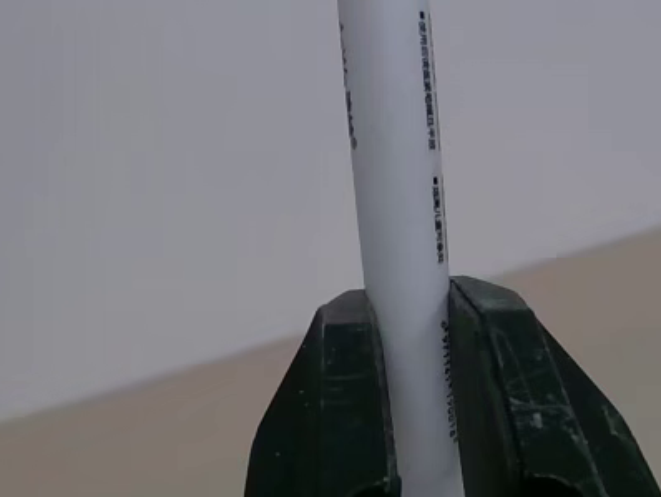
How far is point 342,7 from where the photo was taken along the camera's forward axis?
8.9 cm

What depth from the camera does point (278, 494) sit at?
0.061 m

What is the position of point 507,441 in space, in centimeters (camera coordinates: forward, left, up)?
(6.2, -1.7, -1.8)

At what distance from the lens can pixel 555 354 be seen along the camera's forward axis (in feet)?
0.240

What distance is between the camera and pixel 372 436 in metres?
0.063

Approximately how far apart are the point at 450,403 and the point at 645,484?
1.42 inches

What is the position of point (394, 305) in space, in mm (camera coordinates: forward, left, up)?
(91, -9, -8)

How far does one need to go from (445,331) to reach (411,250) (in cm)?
1.3

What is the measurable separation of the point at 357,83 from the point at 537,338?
0.135ft

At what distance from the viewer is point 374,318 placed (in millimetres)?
86

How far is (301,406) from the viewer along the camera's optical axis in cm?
6.9

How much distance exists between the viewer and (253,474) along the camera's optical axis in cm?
6.4

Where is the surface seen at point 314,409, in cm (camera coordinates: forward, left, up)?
(6.8, 0.2, -1.7)

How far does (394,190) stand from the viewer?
0.090 metres

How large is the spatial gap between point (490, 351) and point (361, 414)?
0.69 inches

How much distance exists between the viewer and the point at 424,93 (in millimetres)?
90
